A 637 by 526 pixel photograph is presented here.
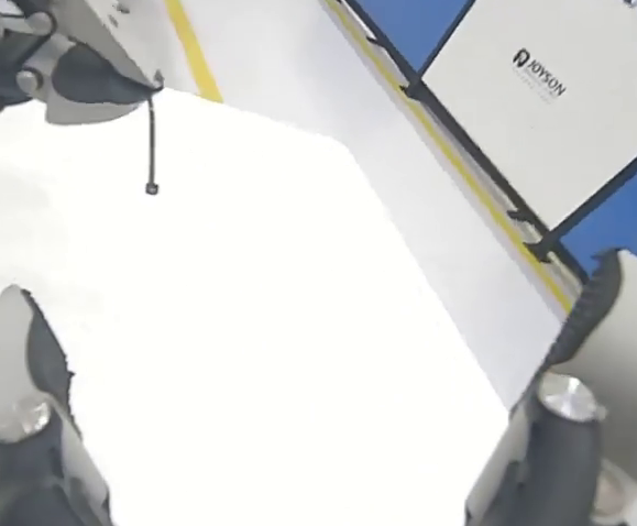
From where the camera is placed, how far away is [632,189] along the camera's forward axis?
209.9cm

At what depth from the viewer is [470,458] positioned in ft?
1.386

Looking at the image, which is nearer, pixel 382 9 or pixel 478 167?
pixel 478 167

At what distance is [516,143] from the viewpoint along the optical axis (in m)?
2.460

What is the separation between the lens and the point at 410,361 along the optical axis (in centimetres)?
46.8

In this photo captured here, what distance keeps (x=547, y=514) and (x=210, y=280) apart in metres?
0.360

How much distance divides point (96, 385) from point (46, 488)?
251mm

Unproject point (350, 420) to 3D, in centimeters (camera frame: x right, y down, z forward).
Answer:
(2.7, 12.1, 38.4)

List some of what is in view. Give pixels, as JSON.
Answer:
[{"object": "zip tie", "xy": [154, 149]}]

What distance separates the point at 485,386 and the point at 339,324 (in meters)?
0.170

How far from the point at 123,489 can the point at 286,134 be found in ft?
1.555

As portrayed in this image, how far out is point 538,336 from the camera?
187.8cm

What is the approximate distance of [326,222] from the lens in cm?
55.2

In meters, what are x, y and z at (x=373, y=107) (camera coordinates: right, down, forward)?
(0.284, -0.770, 2.470)

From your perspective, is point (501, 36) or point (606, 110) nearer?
point (606, 110)

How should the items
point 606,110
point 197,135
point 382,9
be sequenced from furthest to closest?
point 382,9
point 606,110
point 197,135

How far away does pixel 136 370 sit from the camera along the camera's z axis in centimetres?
32.2

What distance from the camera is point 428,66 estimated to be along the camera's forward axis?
2.823m
